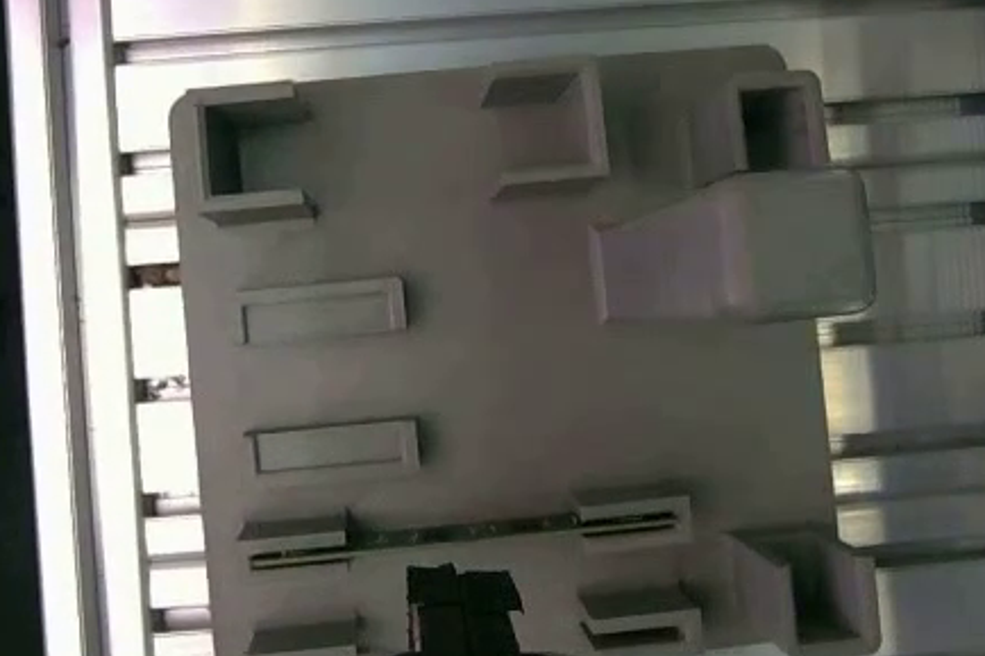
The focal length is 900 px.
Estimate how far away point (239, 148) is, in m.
0.31
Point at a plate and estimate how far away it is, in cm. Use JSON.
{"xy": [520, 298], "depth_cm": 30.9}
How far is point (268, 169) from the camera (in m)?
0.31
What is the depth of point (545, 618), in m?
0.30
